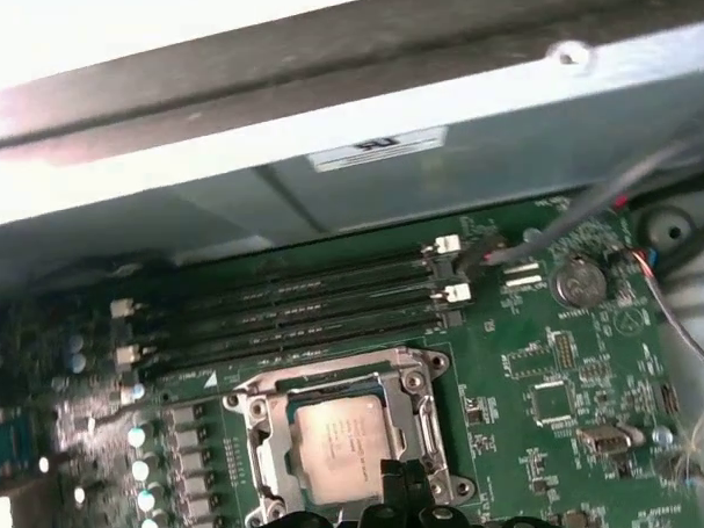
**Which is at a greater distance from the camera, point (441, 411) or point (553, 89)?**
Point (441, 411).

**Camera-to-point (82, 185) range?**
6.4 centimeters.

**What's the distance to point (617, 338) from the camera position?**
20.0 centimeters.

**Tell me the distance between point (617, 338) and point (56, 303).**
25.9 centimeters.

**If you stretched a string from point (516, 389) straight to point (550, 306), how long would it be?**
3.9 centimeters.

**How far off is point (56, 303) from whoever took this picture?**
21.6 centimeters.

